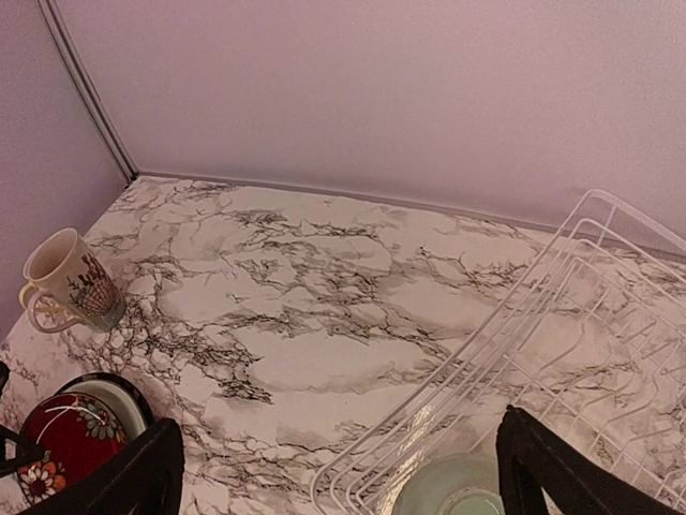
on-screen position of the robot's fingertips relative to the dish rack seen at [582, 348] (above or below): Below
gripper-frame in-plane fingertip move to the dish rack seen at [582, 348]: Right: 27.3 cm and down: 15.0 cm
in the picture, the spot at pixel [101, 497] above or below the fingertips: Below
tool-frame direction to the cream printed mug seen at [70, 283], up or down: Down
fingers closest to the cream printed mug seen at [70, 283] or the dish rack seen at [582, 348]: The dish rack
